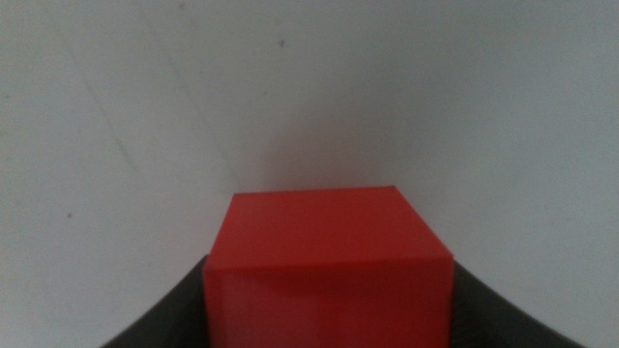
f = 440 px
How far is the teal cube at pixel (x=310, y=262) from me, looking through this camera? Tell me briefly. I can't see the teal cube here.
i need the depth for the red cube at pixel (x=329, y=266)
Tell me briefly. That's 9.1 cm.
distance from camera to the point at (x=57, y=127)? Tell me briefly. About 13.2 cm from the camera.
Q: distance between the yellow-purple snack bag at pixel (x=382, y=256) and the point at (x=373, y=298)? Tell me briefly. This photo doesn't show any yellow-purple snack bag.
